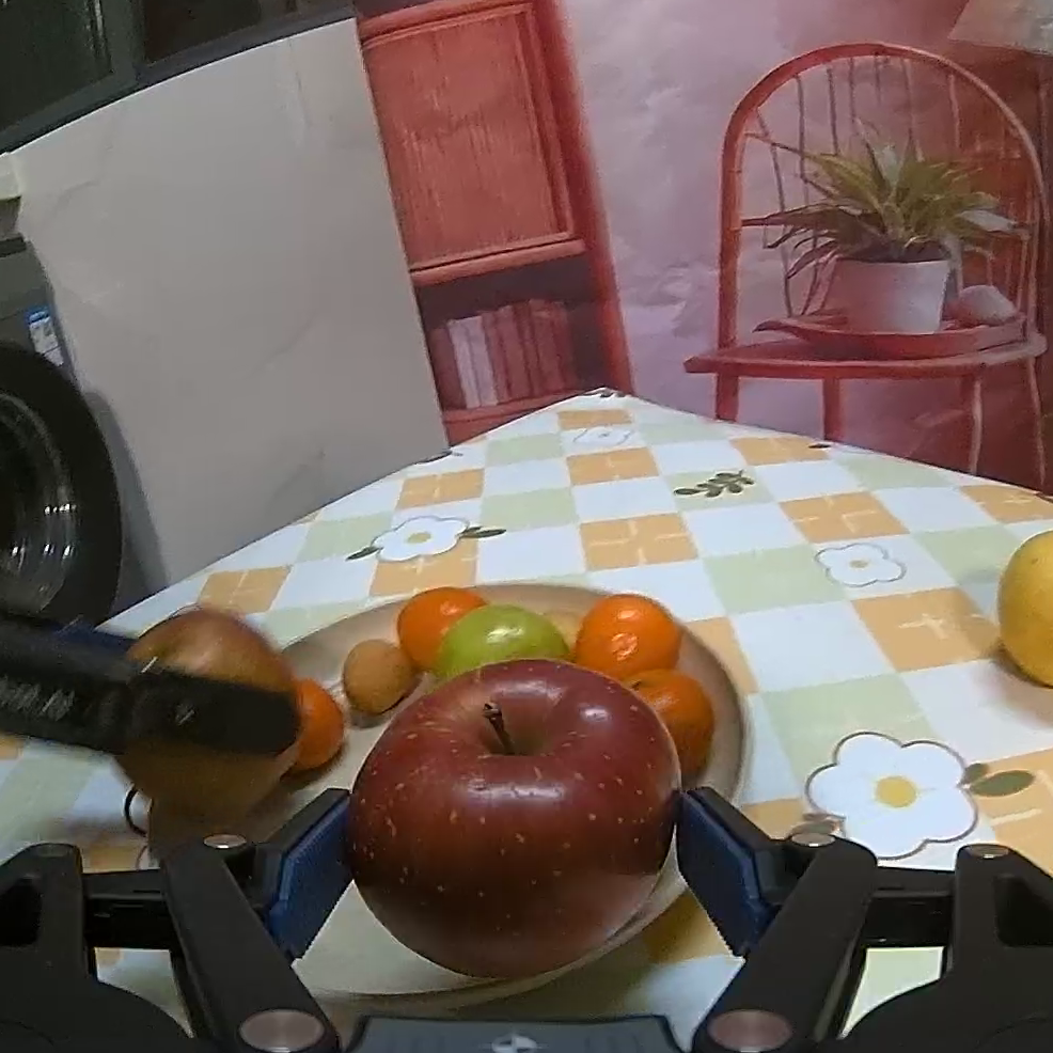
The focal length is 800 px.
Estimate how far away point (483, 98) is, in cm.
68.6
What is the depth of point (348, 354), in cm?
112.6
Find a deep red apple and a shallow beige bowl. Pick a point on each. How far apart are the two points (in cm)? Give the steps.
Deep red apple: at (509, 829), depth ≈ 11.2 cm
Shallow beige bowl: at (356, 964), depth ≈ 19.8 cm
Gap across the image ≈ 7.8 cm
Depth gap = 19.8 − 11.2 = 8.6 cm
Straight-line distance = √(gap across the image² + depth gap²) = √(7.8² + 8.6²) = 11.6 cm
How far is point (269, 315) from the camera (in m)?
1.10
